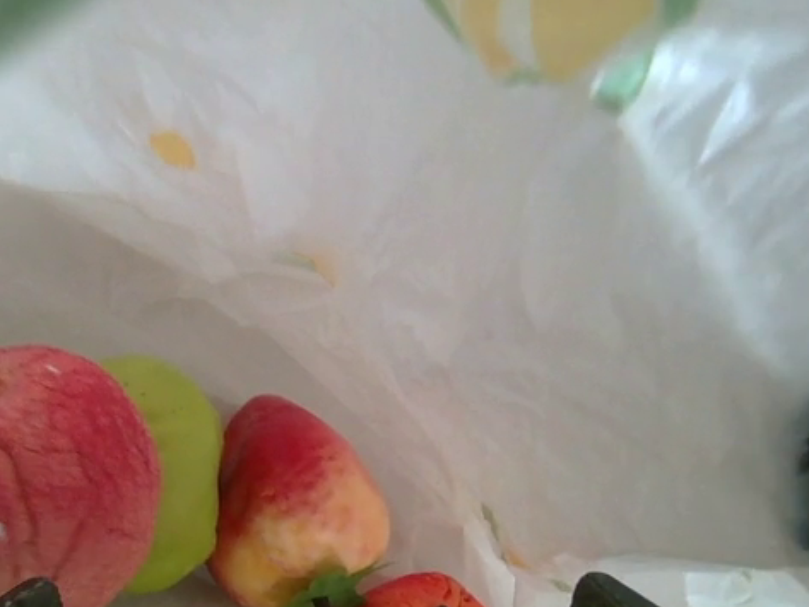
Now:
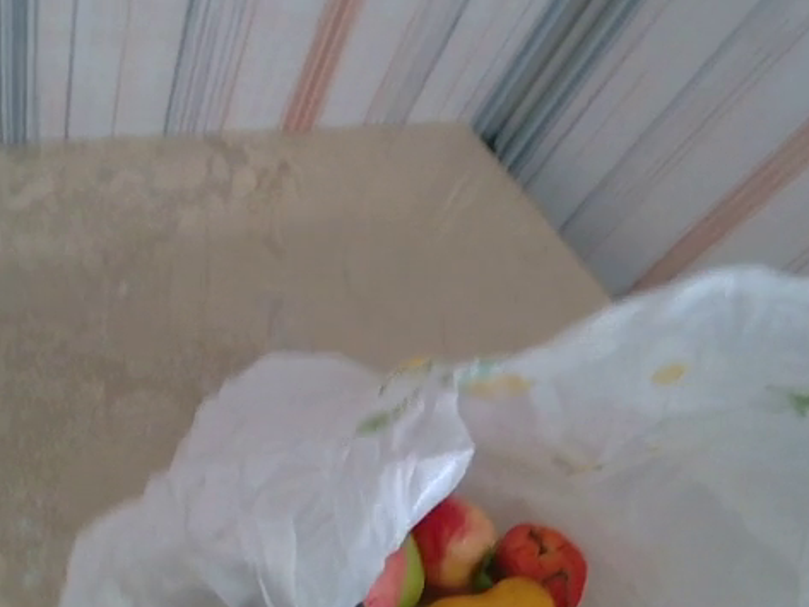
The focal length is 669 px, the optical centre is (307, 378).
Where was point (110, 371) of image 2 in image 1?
out of view
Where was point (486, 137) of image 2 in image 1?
out of view
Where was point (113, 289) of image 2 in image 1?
out of view
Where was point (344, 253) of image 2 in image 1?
out of view
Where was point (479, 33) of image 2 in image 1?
out of view
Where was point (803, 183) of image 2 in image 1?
out of view
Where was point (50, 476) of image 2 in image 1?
out of view
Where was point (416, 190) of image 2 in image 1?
out of view
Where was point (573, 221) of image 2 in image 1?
out of view
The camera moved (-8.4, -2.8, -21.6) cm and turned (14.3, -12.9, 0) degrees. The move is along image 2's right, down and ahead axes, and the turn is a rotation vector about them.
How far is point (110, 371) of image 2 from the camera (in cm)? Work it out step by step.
Match in image 1: out of view, so can't triangulate
Depth: about 43.5 cm
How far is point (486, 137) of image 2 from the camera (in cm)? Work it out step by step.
Match in image 1: out of view, so can't triangulate
Depth: about 80.9 cm
